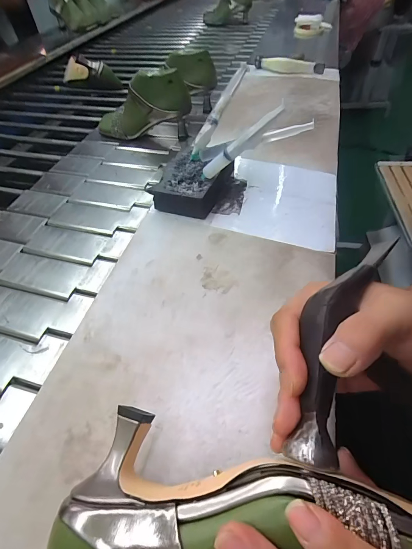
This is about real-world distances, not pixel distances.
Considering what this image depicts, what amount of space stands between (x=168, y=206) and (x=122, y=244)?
107 mm

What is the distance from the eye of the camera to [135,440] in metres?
0.198

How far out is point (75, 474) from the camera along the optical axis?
0.227m

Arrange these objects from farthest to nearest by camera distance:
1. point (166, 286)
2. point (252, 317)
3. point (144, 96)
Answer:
point (144, 96)
point (166, 286)
point (252, 317)

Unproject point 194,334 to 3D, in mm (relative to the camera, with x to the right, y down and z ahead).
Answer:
(-11, 59, 297)

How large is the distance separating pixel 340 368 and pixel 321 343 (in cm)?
2.0

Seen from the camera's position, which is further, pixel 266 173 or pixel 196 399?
pixel 266 173

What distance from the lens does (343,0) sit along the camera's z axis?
1.511 m

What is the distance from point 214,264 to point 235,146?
0.458 feet

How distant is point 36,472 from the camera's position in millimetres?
229

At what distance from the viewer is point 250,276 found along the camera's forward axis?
1.120 feet

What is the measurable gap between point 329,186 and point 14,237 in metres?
0.498

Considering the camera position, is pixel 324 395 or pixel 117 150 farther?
pixel 117 150

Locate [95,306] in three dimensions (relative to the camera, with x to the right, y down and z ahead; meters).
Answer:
(-0.119, 0.035, 0.324)

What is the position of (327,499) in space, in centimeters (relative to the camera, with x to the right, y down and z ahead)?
(5.9, 11.0, 14.8)

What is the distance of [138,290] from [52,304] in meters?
0.144

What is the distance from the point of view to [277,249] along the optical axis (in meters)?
0.365

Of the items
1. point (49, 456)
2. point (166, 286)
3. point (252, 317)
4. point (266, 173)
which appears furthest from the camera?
point (266, 173)

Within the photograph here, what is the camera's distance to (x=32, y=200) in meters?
0.550

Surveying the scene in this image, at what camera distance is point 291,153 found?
0.503 meters

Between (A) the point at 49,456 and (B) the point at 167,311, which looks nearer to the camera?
(A) the point at 49,456

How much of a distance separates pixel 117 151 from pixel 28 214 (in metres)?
0.237

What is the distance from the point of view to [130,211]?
520mm
